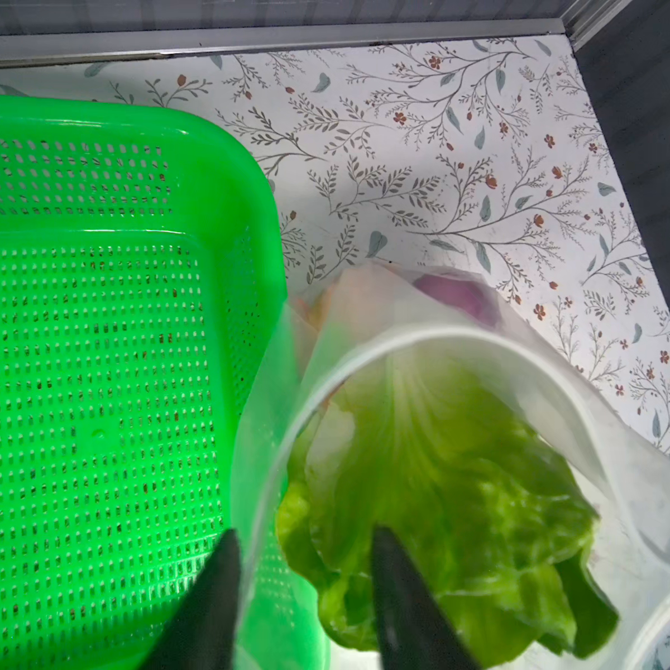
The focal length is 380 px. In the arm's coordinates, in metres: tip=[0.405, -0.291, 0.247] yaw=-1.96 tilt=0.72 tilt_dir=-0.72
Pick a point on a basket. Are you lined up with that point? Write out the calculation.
Basket: pixel (0, 110)
Spot straight below the gripper: (279, 528)
Error right in the picture ≈ -0.140 m
Error up in the picture ≈ 0.190 m
Picture right, in the arm's axes = (cos(yaw), sin(yaw)) = (cos(-1.96), sin(-1.96)) = (-0.379, -0.925)
Picture up, in the arm's axes = (-sin(yaw), cos(yaw)) = (0.925, -0.379)
Move = error right · picture right + error up · picture up = -0.140 · (-0.379, -0.925) + 0.190 · (0.925, -0.379) = (0.229, 0.057) m
Target = tip + move = (0.405, -0.291) + (0.229, 0.057) = (0.634, -0.234) m
Length of the move = √(0.229² + 0.057²) = 0.236 m
Lined up (within 0.02 m)? 0.236 ≥ 0.02, so no
